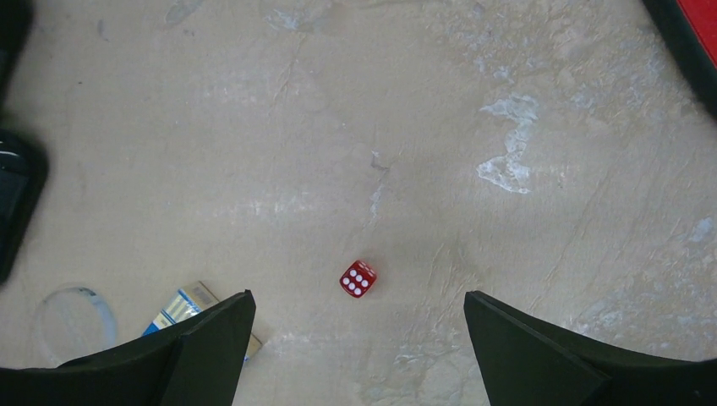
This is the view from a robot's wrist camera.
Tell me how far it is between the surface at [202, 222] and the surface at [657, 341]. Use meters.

0.299

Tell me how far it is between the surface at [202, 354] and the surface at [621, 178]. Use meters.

0.232

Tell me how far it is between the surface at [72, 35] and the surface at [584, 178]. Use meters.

0.368

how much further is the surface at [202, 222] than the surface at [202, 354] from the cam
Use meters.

0.162

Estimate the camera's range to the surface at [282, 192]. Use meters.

0.248

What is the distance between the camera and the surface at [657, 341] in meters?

0.214

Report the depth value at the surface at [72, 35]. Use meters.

0.268

